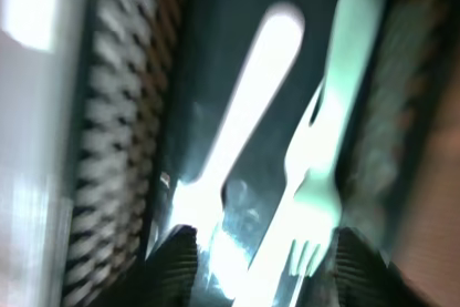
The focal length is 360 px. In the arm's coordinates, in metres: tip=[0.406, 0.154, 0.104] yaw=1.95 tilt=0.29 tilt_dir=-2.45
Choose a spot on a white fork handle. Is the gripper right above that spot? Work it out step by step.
White fork handle: pixel (281, 30)
Where the gripper would land: (283, 156)
Gap right in the image ≈ -0.001 m
Gap up in the image ≈ 0.068 m
Image right, in the arm's axes = (cos(yaw), sin(yaw)) = (cos(1.95), sin(1.95)) = (-0.370, 0.929)
Image up, in the arm's axes = (-sin(yaw), cos(yaw)) = (-0.929, -0.370)
Move = gap right × image right + gap up × image up = -0.001 × (-0.370, 0.929) + 0.068 × (-0.929, -0.370) = (-0.063, -0.026) m
Goal = tip + move = (0.406, 0.154) + (-0.063, -0.026) = (0.343, 0.128) m
Distance to move = √((-0.063)² + (-0.026)²) = 0.068 m
Lined up (within 0.02 m)? 0.068 ≥ 0.02, so no
